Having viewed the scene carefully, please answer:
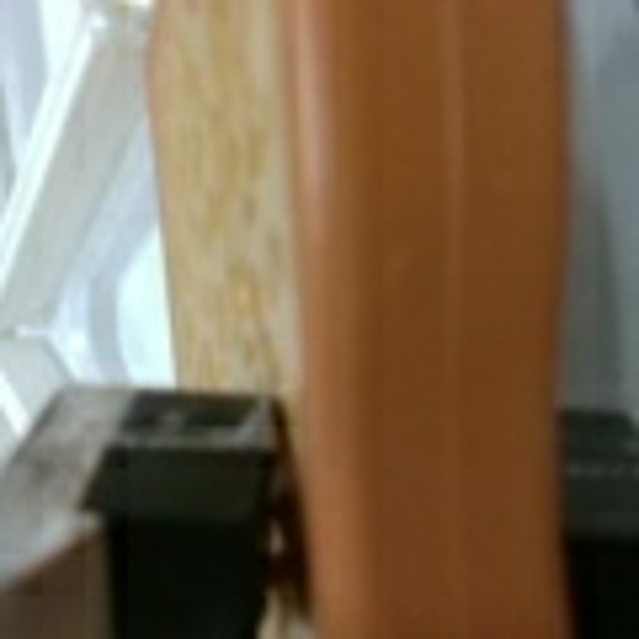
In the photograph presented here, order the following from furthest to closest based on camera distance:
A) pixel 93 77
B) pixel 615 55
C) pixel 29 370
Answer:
pixel 29 370 → pixel 93 77 → pixel 615 55

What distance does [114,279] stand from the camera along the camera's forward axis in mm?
149

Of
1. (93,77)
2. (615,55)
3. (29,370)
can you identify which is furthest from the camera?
(29,370)

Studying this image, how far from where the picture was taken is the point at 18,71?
158mm

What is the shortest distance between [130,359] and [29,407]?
0.066 feet

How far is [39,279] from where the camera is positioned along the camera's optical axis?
14.2cm

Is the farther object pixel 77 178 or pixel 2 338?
pixel 2 338

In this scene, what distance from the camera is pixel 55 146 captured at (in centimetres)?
12.1

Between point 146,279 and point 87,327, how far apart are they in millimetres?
21

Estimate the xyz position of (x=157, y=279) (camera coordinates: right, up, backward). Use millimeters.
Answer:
(-33, 12, -142)

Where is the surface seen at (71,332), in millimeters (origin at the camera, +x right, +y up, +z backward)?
(-53, 2, -159)

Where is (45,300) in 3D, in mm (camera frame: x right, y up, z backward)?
(-55, 8, -150)

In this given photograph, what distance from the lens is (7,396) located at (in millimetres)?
154

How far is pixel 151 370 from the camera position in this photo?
147 mm

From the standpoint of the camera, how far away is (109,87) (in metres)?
0.118

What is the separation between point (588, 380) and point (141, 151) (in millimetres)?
80

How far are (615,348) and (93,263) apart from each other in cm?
9.8

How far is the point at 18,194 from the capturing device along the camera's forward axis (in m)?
0.129

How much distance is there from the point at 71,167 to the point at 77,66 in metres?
0.015

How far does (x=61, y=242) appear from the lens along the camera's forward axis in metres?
0.133

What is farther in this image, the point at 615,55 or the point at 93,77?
the point at 93,77

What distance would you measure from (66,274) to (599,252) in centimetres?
10.0

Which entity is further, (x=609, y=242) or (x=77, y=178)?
(x=77, y=178)
